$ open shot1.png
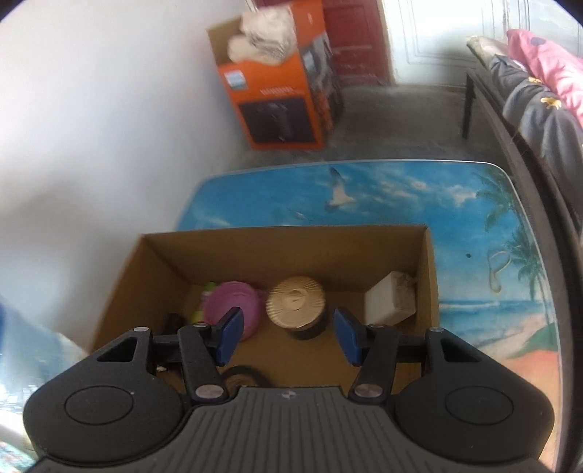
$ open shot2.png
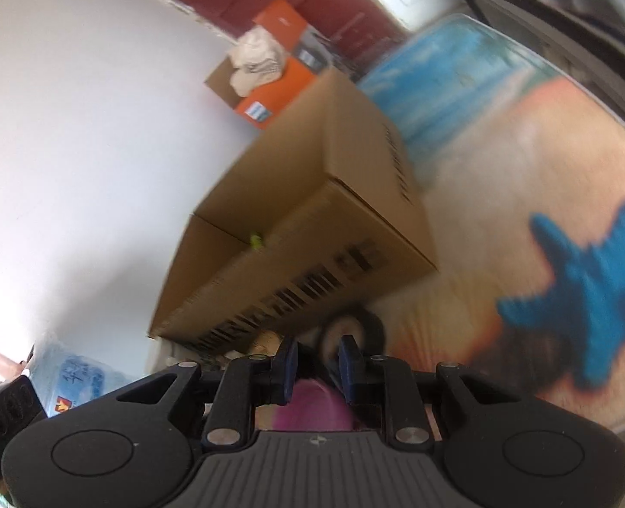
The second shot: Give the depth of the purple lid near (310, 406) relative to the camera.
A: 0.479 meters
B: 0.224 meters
B: 0.224 meters
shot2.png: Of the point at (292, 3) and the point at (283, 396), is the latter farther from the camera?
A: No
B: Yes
A: No
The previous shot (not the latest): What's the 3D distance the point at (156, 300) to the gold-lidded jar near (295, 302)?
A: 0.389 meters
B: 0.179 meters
B: 0.179 meters
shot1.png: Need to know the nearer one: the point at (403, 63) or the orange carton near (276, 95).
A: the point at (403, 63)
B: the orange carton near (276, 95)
B: the orange carton near (276, 95)
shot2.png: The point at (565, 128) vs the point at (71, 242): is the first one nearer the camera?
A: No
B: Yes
B: Yes
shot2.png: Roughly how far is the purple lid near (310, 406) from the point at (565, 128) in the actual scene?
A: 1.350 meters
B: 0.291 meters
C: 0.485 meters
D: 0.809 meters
B: 0.291 meters
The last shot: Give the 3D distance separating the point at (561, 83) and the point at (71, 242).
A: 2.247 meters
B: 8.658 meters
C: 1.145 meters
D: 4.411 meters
C: 1.145 meters
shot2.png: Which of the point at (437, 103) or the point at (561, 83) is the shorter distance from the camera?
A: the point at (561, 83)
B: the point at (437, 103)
A: the point at (561, 83)
